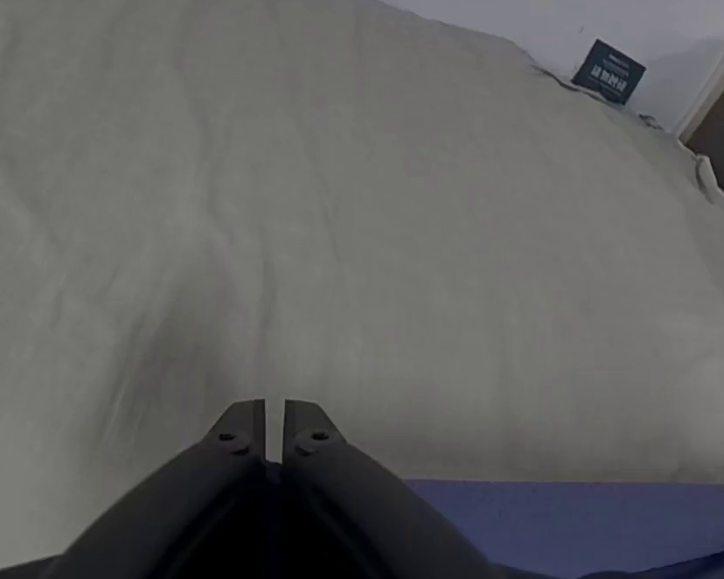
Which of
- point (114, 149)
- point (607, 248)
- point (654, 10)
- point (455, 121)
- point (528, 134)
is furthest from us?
point (654, 10)

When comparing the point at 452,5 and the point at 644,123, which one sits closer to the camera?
the point at 452,5

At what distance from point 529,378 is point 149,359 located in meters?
0.287

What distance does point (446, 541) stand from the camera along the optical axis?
0.070 meters

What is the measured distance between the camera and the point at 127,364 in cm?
26.3

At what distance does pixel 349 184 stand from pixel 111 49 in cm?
28.5

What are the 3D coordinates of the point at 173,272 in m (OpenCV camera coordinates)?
(-0.123, -0.009, 0.311)

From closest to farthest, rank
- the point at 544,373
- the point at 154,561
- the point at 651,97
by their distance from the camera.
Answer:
the point at 154,561
the point at 544,373
the point at 651,97

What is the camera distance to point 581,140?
77.1cm

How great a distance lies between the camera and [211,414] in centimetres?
27.0

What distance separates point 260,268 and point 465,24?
0.922 meters

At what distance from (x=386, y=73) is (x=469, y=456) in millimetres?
505

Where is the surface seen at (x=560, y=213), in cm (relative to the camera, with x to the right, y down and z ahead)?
(24.2, -8.2, 57.0)

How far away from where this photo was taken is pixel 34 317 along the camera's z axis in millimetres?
250

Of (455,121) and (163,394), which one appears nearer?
(163,394)

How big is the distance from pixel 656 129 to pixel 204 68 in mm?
1103

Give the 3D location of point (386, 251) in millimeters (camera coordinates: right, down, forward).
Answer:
(20, -31, 408)

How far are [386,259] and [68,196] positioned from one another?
25.0 centimetres

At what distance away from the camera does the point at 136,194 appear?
1.089 feet

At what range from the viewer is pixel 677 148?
1015 mm

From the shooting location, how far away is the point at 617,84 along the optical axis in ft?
3.600

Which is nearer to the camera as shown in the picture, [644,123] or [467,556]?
[467,556]

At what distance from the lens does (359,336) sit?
348 millimetres
